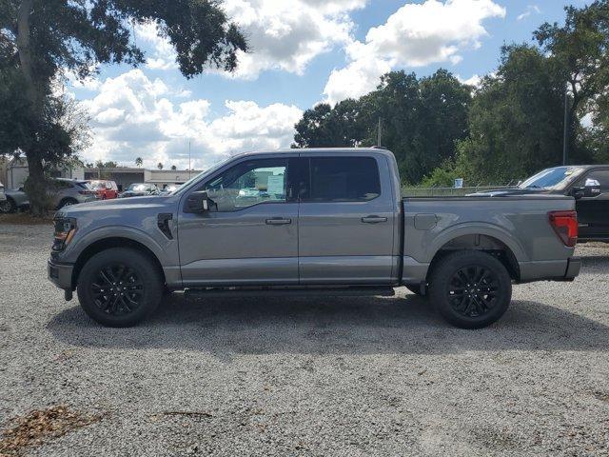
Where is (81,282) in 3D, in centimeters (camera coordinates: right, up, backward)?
(-237, -57, -566)

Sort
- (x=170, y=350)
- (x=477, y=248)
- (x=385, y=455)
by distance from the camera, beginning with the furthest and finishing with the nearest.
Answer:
(x=477, y=248) → (x=170, y=350) → (x=385, y=455)

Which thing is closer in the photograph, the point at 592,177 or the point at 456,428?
the point at 456,428

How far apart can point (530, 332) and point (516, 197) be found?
4.89 feet

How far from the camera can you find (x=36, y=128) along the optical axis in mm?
20312

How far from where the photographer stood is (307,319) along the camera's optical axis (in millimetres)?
6199

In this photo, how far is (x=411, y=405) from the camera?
3873 millimetres

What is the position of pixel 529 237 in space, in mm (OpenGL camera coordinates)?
(2461, -99, -5824)

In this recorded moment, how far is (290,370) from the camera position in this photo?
4535 mm

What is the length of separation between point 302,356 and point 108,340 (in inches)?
79.1

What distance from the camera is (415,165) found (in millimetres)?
60906

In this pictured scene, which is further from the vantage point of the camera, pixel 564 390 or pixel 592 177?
pixel 592 177

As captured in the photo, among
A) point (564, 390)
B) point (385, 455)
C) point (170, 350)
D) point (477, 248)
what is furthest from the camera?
point (477, 248)

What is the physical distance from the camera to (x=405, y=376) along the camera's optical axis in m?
4.41

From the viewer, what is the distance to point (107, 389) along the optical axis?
412cm

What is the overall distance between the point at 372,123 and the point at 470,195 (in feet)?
191

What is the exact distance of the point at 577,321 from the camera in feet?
20.5

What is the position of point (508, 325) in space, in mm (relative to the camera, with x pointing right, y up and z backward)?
(2319, -1097, -6051)

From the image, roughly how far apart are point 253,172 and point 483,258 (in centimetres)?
268

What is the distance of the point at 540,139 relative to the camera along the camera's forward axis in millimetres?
34438

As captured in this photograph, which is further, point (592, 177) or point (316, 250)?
point (592, 177)

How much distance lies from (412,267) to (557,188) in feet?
19.4

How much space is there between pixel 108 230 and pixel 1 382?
6.32 feet
